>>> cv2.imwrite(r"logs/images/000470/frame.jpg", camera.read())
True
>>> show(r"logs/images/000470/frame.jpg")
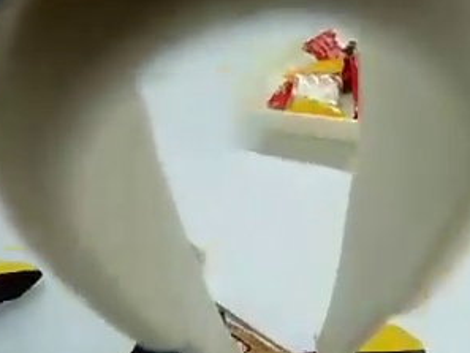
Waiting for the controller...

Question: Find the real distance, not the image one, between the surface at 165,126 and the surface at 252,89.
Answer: Estimated: 0.098 m.

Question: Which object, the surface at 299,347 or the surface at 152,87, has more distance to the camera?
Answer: The surface at 152,87 is the more distant one.

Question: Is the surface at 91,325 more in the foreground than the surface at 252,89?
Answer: yes

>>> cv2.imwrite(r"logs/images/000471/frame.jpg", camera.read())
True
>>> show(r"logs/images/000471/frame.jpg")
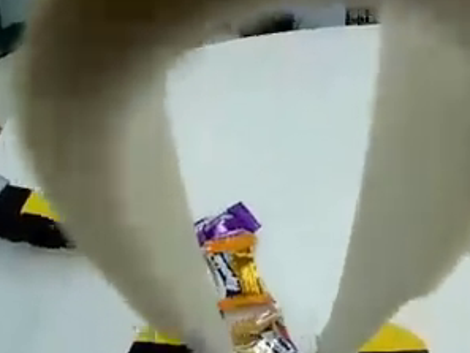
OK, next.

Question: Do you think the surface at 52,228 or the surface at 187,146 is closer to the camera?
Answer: It looks like the surface at 52,228 is nearer.

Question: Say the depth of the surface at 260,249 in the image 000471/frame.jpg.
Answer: I'd estimate 0.182 m.

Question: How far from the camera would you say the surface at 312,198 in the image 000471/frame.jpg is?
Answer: Close to 0.212 m.

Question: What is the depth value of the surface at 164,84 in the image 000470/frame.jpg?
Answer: Somewhere near 0.433 m.

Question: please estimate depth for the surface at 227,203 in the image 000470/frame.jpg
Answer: About 0.227 m from the camera.

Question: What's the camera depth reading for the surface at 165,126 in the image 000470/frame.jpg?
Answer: I'd say 0.341 m.

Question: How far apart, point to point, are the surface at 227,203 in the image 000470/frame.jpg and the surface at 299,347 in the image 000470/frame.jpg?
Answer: Best guess: 0.112 m.

